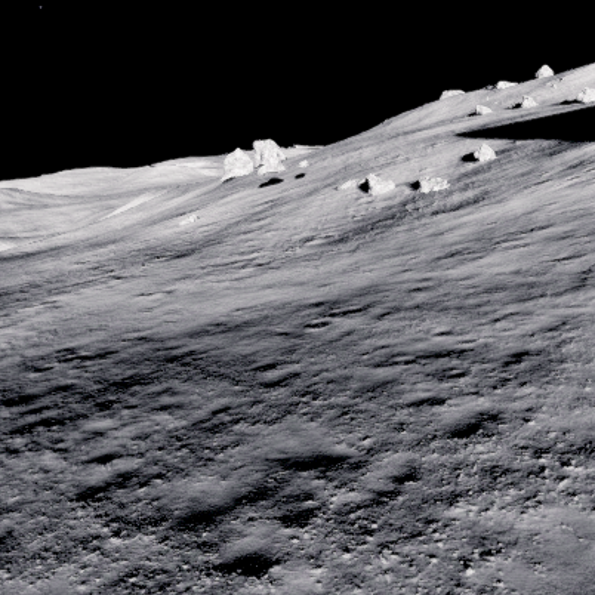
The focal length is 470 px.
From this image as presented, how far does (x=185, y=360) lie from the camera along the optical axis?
13.1m

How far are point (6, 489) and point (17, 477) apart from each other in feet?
1.13

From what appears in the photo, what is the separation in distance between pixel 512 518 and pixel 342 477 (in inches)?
82.9

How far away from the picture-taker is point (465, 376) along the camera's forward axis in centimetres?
919

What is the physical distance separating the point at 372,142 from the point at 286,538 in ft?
209

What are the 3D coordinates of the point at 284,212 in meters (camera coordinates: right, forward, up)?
(-1.09, 37.16, 6.90)

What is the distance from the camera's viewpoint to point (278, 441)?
27.1 feet

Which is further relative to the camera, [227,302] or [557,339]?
[227,302]

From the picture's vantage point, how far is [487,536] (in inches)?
225

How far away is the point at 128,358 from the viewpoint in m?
14.2

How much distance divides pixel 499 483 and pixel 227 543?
3.39 m

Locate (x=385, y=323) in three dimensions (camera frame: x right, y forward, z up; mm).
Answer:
(2187, 12671, -569)

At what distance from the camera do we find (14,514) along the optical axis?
7480mm

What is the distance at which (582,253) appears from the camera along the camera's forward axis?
14072mm

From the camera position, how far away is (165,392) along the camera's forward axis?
11.2 meters

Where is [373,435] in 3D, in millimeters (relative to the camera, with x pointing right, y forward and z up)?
(1129, 7917, -2076)

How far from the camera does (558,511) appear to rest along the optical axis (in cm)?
588

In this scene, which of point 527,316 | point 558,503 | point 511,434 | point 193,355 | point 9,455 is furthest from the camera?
point 193,355

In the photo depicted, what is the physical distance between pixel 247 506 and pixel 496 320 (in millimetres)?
7194

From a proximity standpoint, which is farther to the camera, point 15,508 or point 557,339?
point 557,339

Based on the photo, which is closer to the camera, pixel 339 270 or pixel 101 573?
pixel 101 573

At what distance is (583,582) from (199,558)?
3922 millimetres

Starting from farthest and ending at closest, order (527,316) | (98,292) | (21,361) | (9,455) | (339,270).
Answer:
(98,292)
(339,270)
(21,361)
(527,316)
(9,455)
